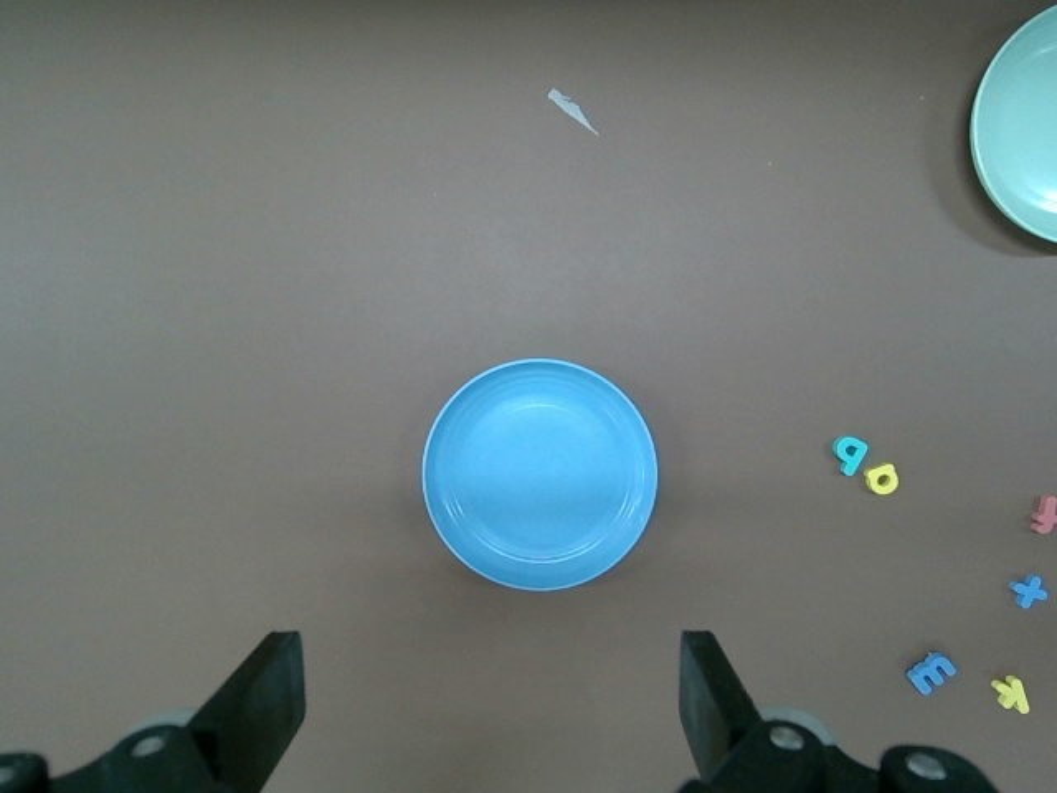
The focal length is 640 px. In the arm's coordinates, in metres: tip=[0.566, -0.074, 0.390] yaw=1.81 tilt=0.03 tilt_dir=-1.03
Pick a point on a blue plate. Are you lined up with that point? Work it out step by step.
Blue plate: at (540, 458)
Where the gripper would land: (535, 431)
Offset right in the picture ~ 0.004 m
Offset up in the picture ~ -0.024 m
Picture right, in the arm's axes = (cos(yaw), sin(yaw)) = (cos(1.81), sin(1.81)) = (-0.237, 0.972)
Picture up, in the arm's axes = (-sin(yaw), cos(yaw)) = (-0.972, -0.237)
Move = offset right * picture right + offset up * picture up = 0.004 * (-0.237, 0.972) + (-0.024) * (-0.972, -0.237) = (0.022, 0.010) m
Goal = tip + move = (0.566, -0.074) + (0.022, 0.010) = (0.588, -0.064) m
Length of the move = sqrt(0.022**2 + 0.010**2) = 0.024 m
Lined up (within 0.02 m)? 0.024 >= 0.02, so no
